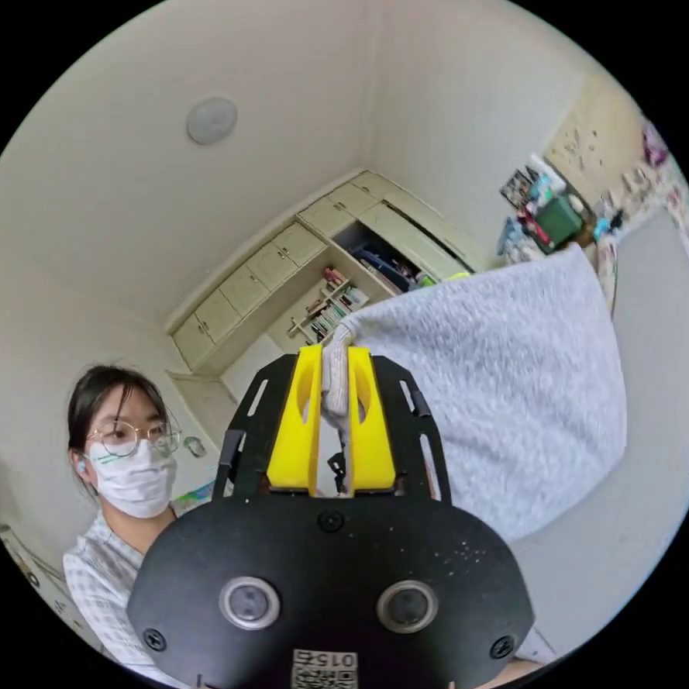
Operator: What's the depth of the point at (x=418, y=210) in this frame? In m, please. A rough figure will do.
Robot: 2.4 m
Operator: Who's farther from the camera here, the point at (x=262, y=207) or the point at (x=404, y=215)?
Robot: the point at (x=404, y=215)
Operator: Judge whether the point at (x=317, y=163) lies more than 1.2 m away from the camera.
Robot: yes
Operator: How far is the point at (x=268, y=249) located from the point at (x=418, y=210)? In m, please. A rough figure will do.
Robot: 1.9 m
Operator: What depth does the camera see the point at (x=268, y=249) at? In m, please. A rough figure will do.
Robot: 2.4 m
Operator: Estimate how far from the lens the point at (x=387, y=260) is. In m, please. A rough figure will do.
Robot: 2.5 m
Operator: What's the length of the vector from the point at (x=387, y=260) to the point at (x=404, y=215)? In m, please. A rough figure will do.
Robot: 0.6 m
Operator: For this image, determine the depth of the point at (x=309, y=194). In m, please. A rough figure will do.
Robot: 2.4 m
